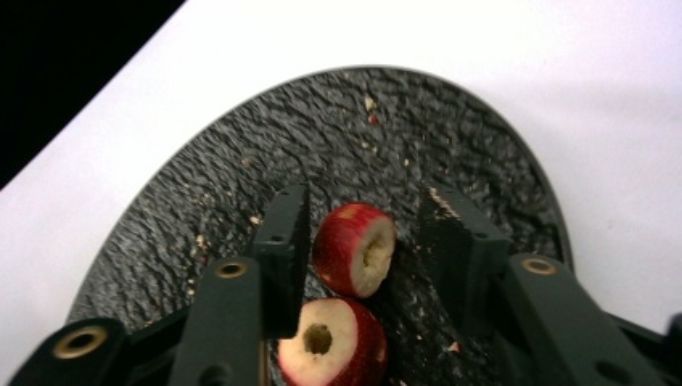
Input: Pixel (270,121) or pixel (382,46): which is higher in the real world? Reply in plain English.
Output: It's pixel (270,121).
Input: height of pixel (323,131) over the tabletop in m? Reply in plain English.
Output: Its height is 0.017 m.
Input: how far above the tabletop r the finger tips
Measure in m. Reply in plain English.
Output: The tips are 0.032 m up.
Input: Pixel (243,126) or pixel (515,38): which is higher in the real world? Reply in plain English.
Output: It's pixel (243,126).
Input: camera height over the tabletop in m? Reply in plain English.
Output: It's 0.120 m up.
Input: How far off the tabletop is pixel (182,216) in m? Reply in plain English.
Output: Its height is 0.016 m.
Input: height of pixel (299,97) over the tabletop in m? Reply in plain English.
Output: Its height is 0.023 m.
